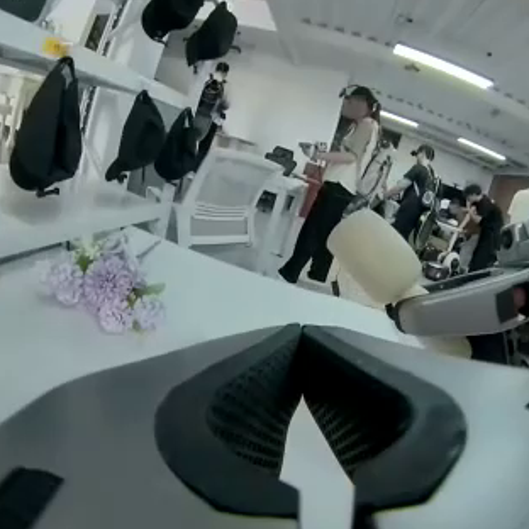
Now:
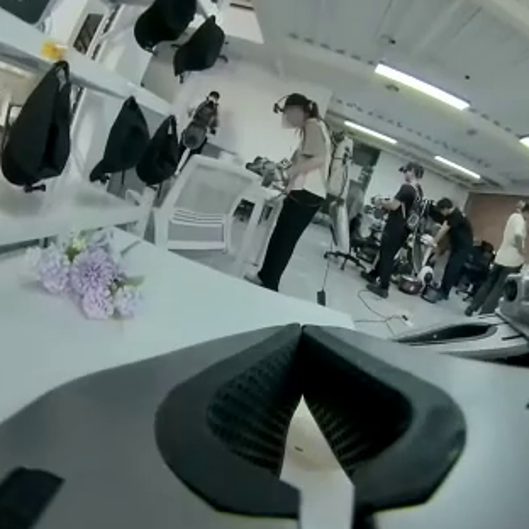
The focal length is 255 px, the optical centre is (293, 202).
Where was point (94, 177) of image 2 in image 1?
[110, 176]
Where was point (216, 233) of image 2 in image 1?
[239, 226]
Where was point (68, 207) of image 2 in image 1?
[87, 209]
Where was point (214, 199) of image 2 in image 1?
[235, 191]
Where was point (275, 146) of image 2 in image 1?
[294, 135]
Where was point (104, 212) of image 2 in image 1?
[124, 212]
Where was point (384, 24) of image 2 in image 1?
[399, 3]
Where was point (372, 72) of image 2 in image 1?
[390, 53]
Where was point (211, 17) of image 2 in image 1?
[221, 3]
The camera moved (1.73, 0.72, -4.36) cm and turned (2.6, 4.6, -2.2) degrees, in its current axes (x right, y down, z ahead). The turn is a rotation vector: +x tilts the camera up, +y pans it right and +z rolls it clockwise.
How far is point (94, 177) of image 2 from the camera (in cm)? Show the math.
Same point in image 1: (110, 176)
Lens distortion: too large to triangulate
Depth by eye ≈ 60.9 cm
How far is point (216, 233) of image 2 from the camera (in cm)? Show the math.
Same point in image 1: (239, 226)
Lens distortion: small
With the camera's turn undone = (239, 226) rotated by (-2.6, -4.6, 2.2) degrees = (216, 236)
Shift in y = 236 - 233 = 3 px, too small to triangulate
Depth by eye ≈ 141.5 cm
